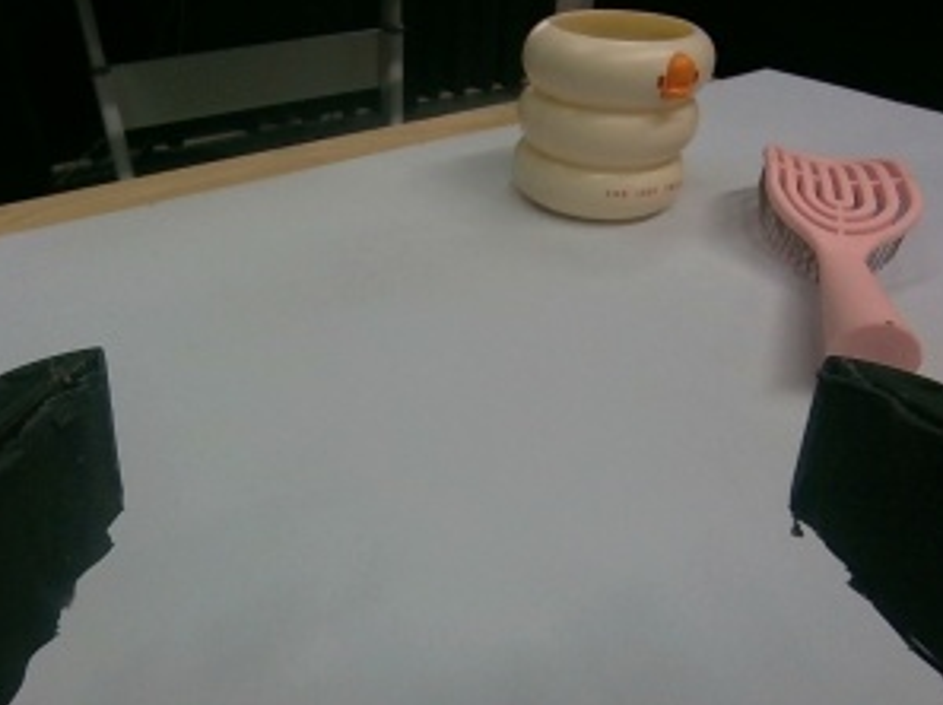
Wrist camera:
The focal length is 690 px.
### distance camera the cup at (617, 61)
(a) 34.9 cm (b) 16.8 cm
a

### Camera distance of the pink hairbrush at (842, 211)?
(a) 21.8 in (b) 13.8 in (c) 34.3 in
b

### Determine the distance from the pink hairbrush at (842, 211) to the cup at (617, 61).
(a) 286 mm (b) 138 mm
b

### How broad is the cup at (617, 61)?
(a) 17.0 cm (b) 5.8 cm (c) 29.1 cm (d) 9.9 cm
d

